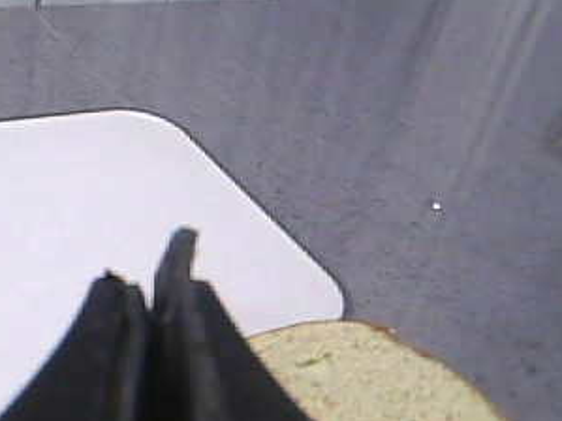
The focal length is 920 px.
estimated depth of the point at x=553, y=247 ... 66.6 centimeters
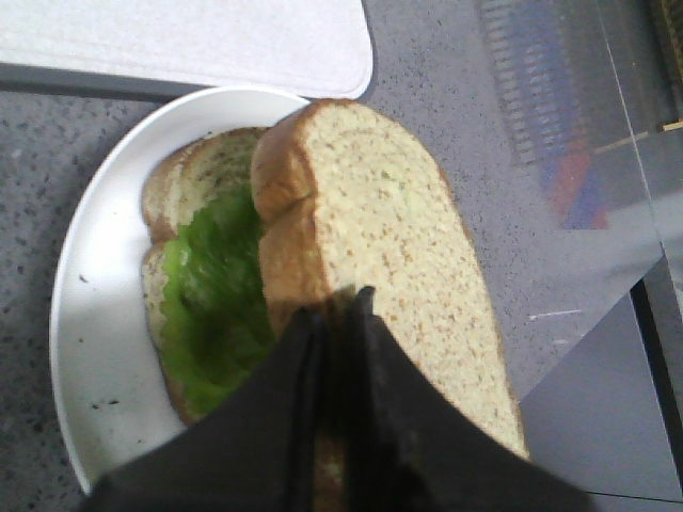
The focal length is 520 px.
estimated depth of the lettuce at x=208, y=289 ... 16.3 centimeters
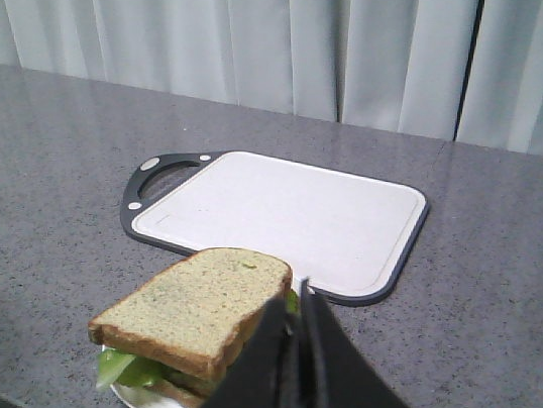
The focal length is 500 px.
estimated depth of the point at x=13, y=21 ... 109.6 centimeters
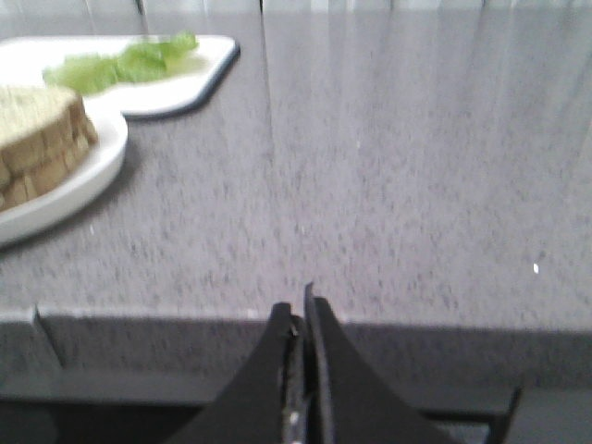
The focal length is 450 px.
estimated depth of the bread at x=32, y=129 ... 26.3 centimeters
